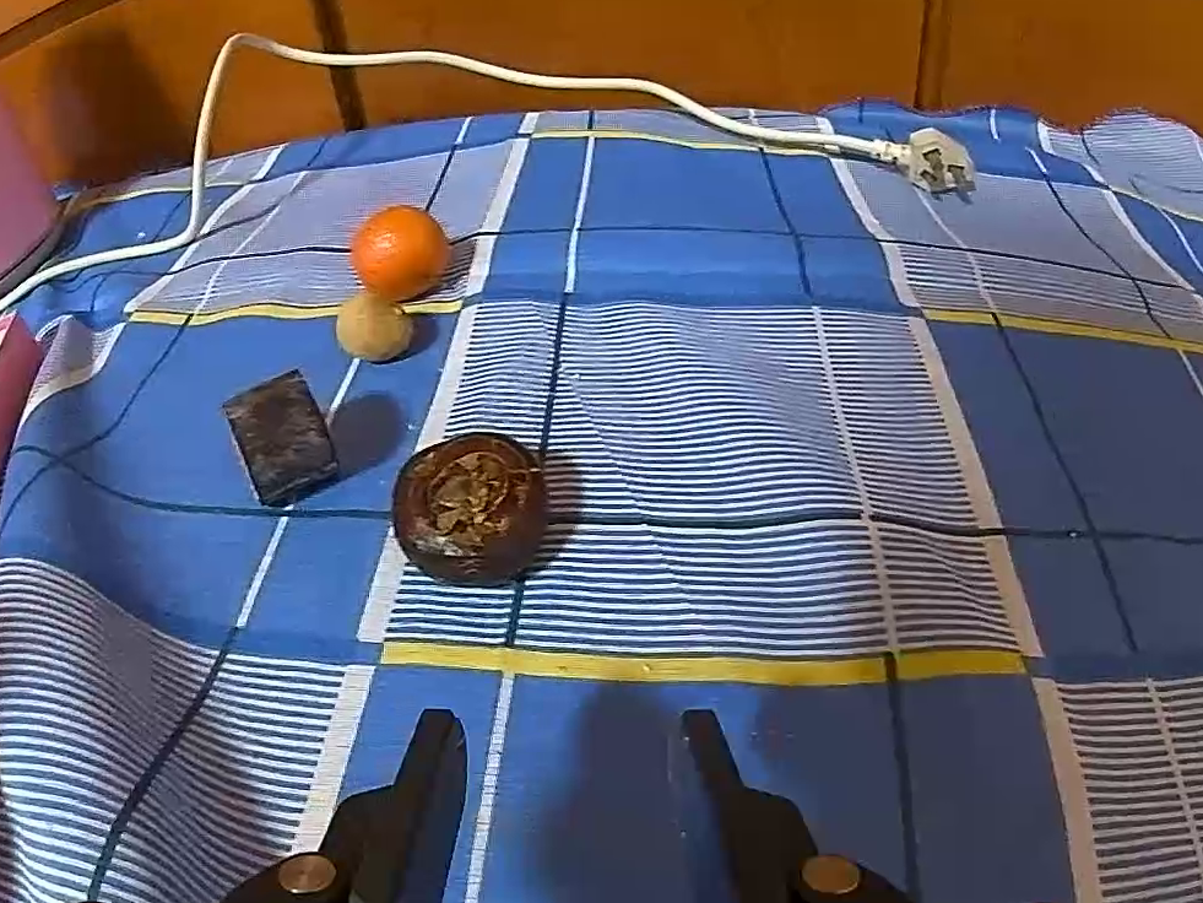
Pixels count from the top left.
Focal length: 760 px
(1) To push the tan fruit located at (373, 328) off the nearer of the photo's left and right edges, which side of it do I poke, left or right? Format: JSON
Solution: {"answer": "right"}
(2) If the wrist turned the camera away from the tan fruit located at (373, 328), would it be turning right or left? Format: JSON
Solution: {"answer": "right"}
